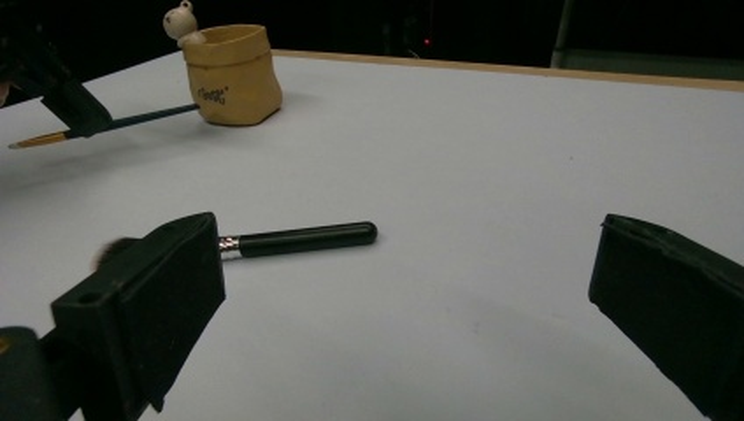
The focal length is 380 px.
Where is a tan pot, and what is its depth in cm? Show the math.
Position in the image: (234, 83)
Endpoints: (191, 84), (273, 68)
Span in pixels = sqrt((273 - 191)^2 + (84 - 68)^2) = 84 px
Real span: about 7.7 cm
Depth = focal length * real span / span in pixels = 380 * 7.7 / 84 = 34.8 cm
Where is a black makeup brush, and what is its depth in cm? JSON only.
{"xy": [250, 246], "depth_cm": 20.2}
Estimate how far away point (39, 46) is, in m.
0.286
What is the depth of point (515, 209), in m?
0.221
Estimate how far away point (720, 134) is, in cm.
26.6
